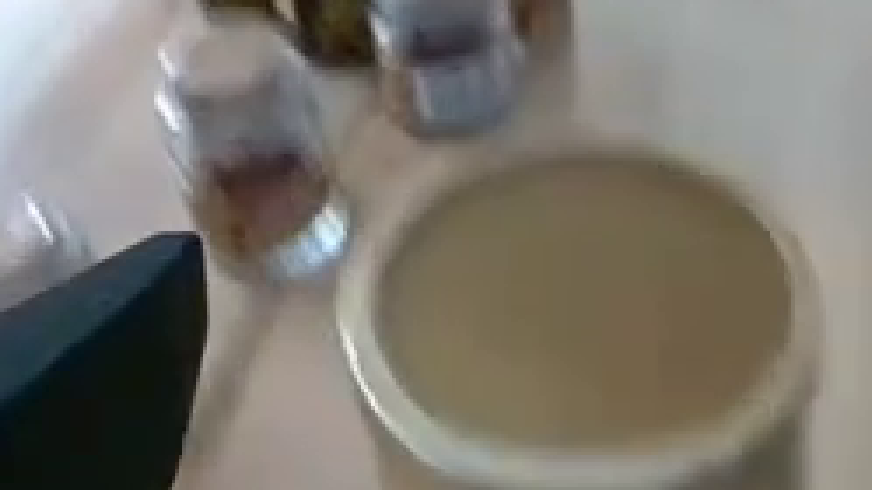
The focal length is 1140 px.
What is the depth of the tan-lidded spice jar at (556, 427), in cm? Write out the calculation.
Physical size ≈ 4.9 cm
Opposite edges: (369, 427), (803, 427)
Apparent size = 803 − 369 = 434 px
Depth = focal length × physical size / apparent size = 1140 × 4.9 / 434 = 12.9 cm
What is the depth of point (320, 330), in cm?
28.5
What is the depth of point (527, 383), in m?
0.130
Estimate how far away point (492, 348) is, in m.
0.135
